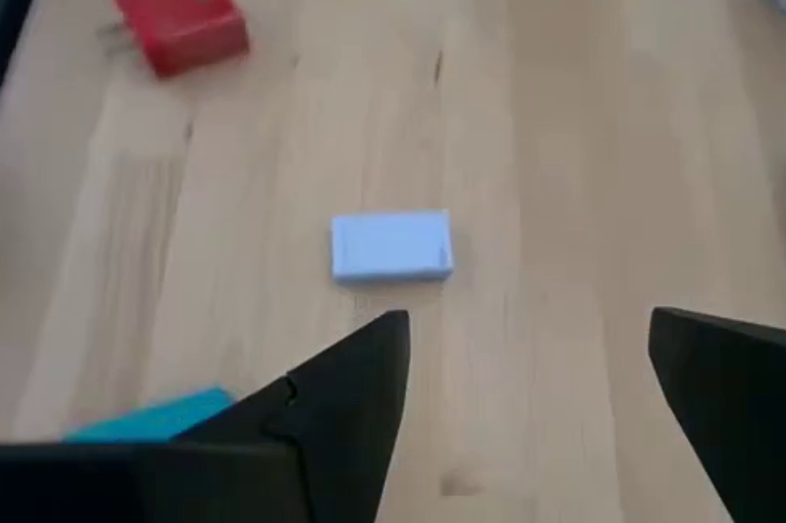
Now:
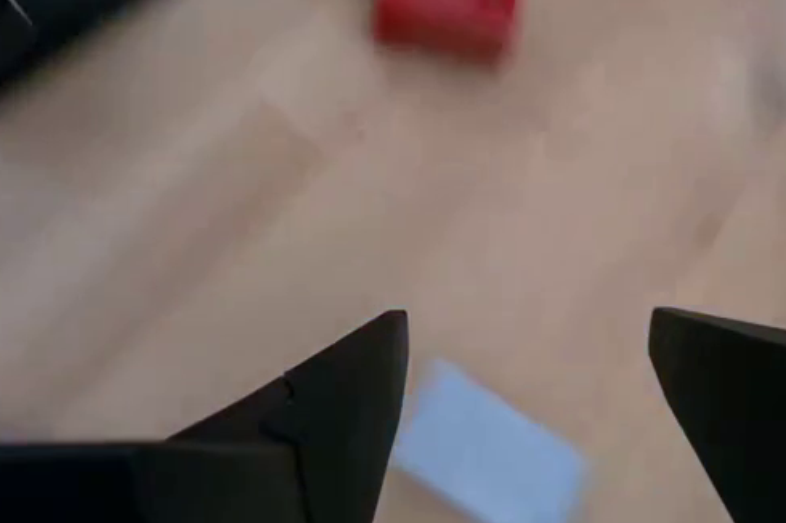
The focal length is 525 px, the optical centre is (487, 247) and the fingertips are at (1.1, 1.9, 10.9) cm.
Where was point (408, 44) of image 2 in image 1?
[181, 65]
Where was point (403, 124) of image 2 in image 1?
[216, 115]
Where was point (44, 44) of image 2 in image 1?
out of view
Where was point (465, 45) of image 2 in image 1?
[218, 44]
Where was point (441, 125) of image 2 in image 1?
[240, 101]
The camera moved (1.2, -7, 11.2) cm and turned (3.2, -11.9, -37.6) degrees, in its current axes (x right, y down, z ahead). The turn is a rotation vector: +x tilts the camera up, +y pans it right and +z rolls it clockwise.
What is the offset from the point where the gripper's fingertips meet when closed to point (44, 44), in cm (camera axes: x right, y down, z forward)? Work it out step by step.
Same point in image 1: out of view, so can't triangulate
Depth ≈ 18.4 cm
Right of the camera ≈ -15.7 cm
Down from the camera ≈ -7.2 cm
From the fingertips = (right, down, depth) - fingertips = (-15.7, -7.2, 18.4) - (1.1, 1.9, 10.9) = (-16.8, -9.1, 7.5) cm
If I closed now, would that point be between the fingertips? no
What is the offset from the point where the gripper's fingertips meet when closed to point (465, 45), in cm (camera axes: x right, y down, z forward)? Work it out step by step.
Same point in image 1: (218, 44)
Lens distortion: small, but the point shifts too little to triangulate reliably
Depth ≈ 21.4 cm
Right of the camera = (x - centre x) · depth / focal length = (465 - 487) · 21.4 / 525 = -0.9 cm
Down from the camera = (y - centre y) · depth / focal length = (45 - 247) · 21.4 / 525 = -8.2 cm
From the fingertips = (right, down, depth) - fingertips = (-0.9, -8.2, 21.4) - (1.1, 1.9, 10.9) = (-2.0, -10.1, 10.5) cm
If I closed now, would that point be between the fingertips? no
